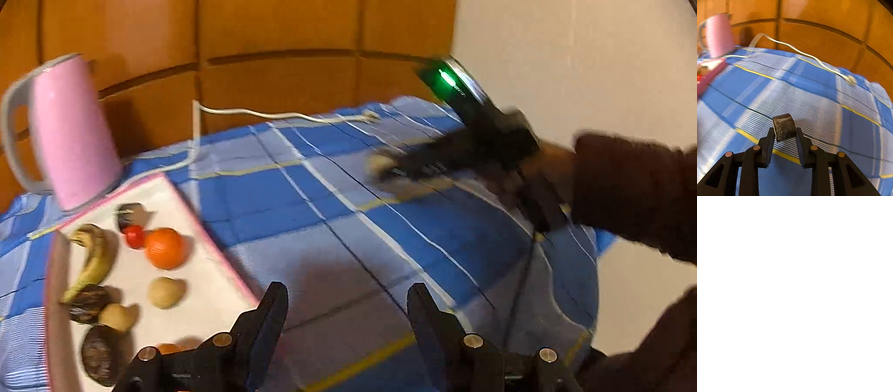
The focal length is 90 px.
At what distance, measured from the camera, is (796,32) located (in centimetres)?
33.5

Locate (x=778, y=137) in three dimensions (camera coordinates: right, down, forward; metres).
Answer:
(-0.018, 0.044, 0.097)

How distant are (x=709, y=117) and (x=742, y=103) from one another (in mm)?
82

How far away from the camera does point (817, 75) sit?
0.284m

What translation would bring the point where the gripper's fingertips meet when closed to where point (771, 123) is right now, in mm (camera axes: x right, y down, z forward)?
(-29, -3, 28)

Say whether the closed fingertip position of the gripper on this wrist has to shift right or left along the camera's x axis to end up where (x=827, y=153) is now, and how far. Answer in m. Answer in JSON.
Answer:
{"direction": "right", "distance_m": 0.045}

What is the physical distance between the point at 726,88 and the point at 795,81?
184 millimetres

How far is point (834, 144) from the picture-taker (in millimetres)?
143

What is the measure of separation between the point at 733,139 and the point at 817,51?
1.385 feet

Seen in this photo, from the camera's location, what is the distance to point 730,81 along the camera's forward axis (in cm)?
20.5

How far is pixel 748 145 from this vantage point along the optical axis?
117 mm

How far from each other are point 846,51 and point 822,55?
117 millimetres

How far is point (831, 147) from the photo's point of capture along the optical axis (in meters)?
0.138

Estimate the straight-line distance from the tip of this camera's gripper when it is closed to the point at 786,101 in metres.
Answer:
0.078

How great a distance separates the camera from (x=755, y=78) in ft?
0.750

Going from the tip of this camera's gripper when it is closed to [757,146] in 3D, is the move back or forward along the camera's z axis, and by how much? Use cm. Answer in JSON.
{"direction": "back", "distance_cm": 5.4}

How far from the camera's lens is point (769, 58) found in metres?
0.317

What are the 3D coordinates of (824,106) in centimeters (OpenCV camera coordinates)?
(6.6, 1.8, 20.1)

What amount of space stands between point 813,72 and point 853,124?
0.640ft

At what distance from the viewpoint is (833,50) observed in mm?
339

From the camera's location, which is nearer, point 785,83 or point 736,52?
point 785,83

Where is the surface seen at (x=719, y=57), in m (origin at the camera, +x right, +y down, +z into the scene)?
(-0.346, -0.204, 0.297)

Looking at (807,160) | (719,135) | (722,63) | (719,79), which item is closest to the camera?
(807,160)

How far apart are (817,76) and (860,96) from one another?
0.541 ft

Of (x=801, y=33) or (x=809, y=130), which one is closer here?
(x=809, y=130)

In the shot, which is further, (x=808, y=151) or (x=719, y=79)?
(x=719, y=79)

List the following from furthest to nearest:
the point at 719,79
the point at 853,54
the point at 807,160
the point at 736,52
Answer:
the point at 736,52
the point at 853,54
the point at 719,79
the point at 807,160
